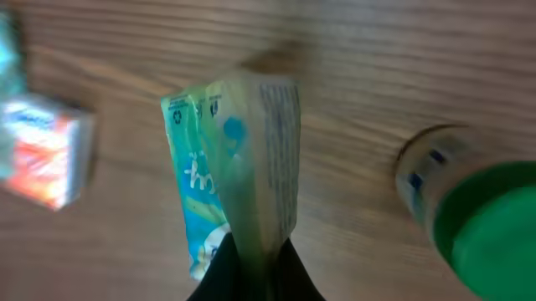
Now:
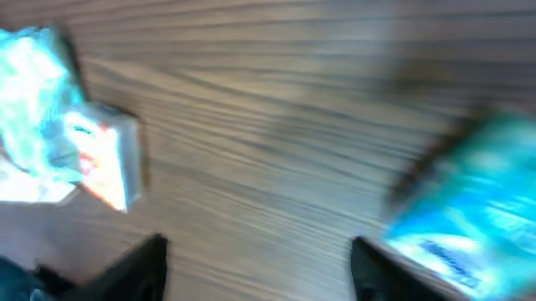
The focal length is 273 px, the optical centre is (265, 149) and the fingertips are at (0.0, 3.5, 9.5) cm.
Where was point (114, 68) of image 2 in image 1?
[72, 62]
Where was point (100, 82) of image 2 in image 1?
[52, 73]
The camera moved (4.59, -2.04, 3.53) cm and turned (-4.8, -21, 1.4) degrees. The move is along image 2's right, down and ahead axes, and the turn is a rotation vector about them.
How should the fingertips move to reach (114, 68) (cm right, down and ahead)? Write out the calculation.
Match in image 1: (72, 62)
Lens distortion: small
Corrected for the turn = (72, 62) rotated by (4.8, 21, -1.4) degrees = (191, 55)
Disparity in x = 191 - 114 = 77 px
Pixels from centre = 191 - 265 = -74 px
Depth = (focal length * move right - pixels from centre * move ahead) / disparity = (273 * 4.59 - (-74) * 3.53) / 77 = (1253.07 - (-261.22)) / 77 = 1514.29 / 77 = 19.7 cm
Right of the camera ~ -11.1 cm
Down from the camera ~ -5.8 cm
Offset = (right, down, depth) - fingertips = (-11.1, -5.8, 19.7) - (0.0, 3.5, 9.5) = (-11.1, -9.3, 10.2) cm
Would closing now pinch that exact spot? no
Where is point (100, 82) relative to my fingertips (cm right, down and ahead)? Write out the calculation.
Match in image 1: (52, 73)
Lens distortion: small
Corrected for the turn = (52, 73) rotated by (4.8, 21, -1.4) degrees = (177, 67)
Disparity in x = 177 - 100 = 77 px
Pixels from centre = 177 - 265 = -88 px
Depth = (focal length * move right - pixels from centre * move ahead) / disparity = (273 * 4.59 - (-88) * 3.53) / 77 = (1253.07 - (-310.64)) / 77 = 1563.71 / 77 = 20.3 cm
Right of the camera ~ -12.5 cm
Down from the camera ~ -5.0 cm
Offset = (right, down, depth) - fingertips = (-12.5, -5.0, 20.3) - (0.0, 3.5, 9.5) = (-12.5, -8.5, 10.8) cm
Would closing now pinch that exact spot? no
